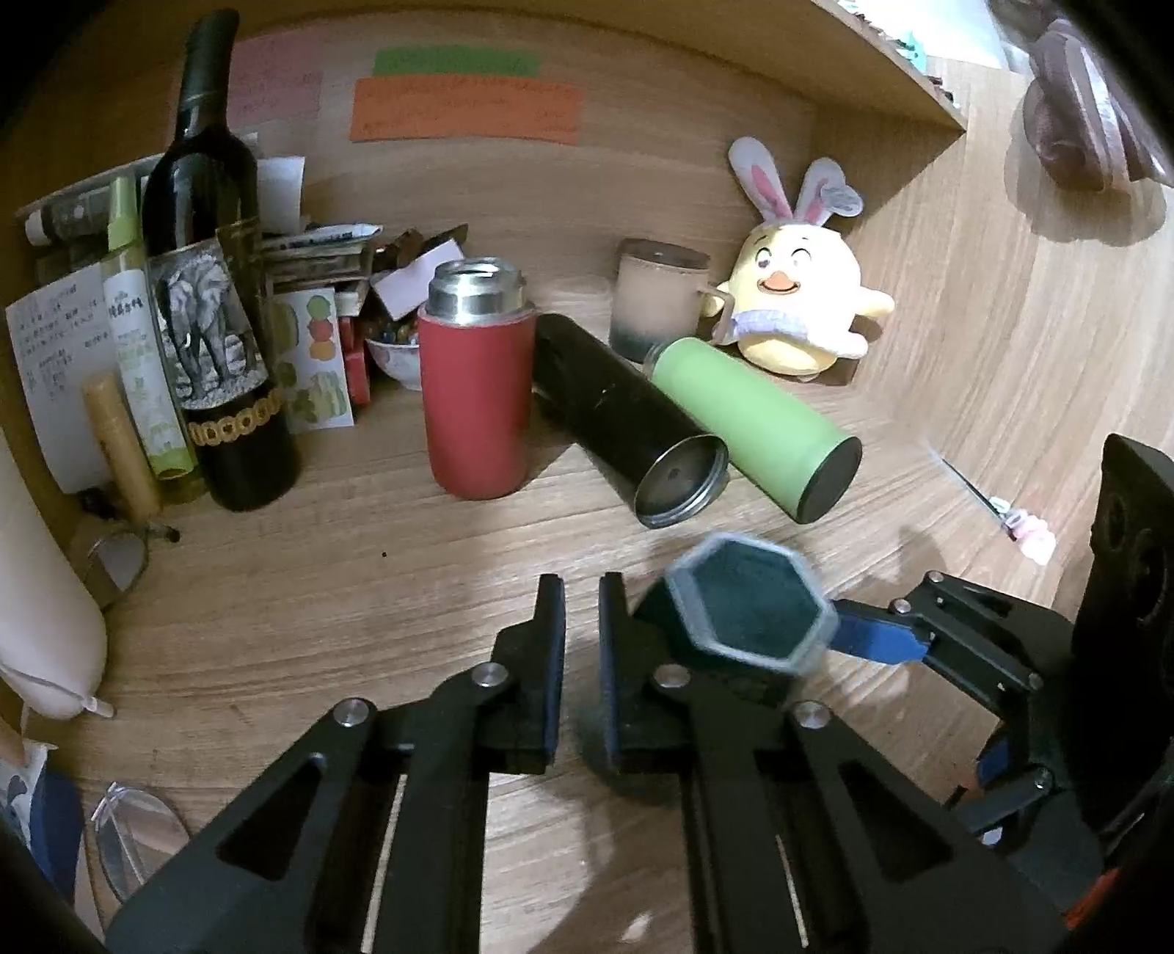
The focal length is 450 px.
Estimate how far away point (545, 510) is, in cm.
25.9
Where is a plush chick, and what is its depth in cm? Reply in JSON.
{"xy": [797, 309], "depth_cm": 39.5}
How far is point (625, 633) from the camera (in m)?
0.09
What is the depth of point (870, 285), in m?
0.42
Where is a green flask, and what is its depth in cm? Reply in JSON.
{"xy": [756, 426], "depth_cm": 27.2}
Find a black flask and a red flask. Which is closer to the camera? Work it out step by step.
Black flask: at (624, 419), depth ≈ 24.5 cm
Red flask: at (478, 397), depth ≈ 21.4 cm
Comparison: 21.4 < 24.5
Closer to the camera: red flask
